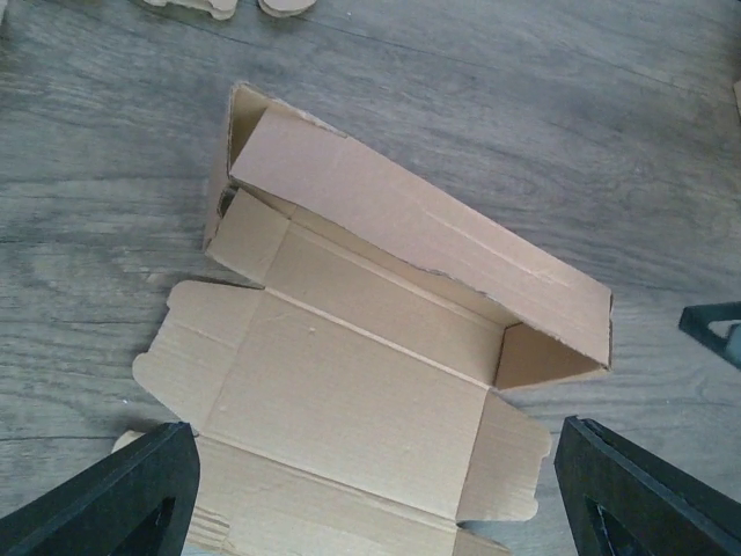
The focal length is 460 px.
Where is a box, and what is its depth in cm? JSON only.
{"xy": [336, 385], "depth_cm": 28.3}
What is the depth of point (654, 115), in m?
0.47
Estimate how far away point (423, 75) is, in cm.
36.1
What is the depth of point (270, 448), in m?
0.26
